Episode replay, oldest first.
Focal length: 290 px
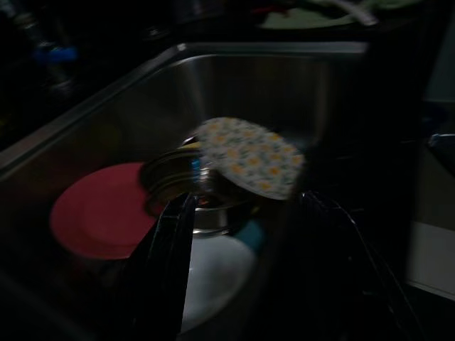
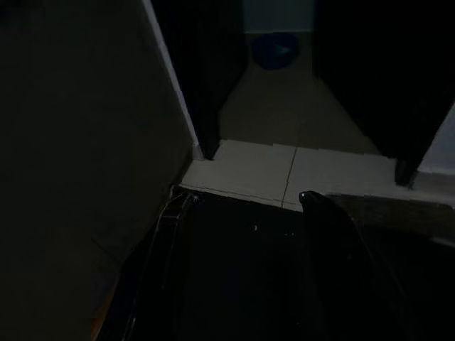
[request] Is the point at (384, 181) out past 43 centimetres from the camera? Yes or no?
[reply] Yes
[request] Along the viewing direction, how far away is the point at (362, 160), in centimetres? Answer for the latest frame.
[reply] 100
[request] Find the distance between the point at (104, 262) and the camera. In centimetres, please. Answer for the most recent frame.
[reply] 75
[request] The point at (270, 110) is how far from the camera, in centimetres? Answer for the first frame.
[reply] 55
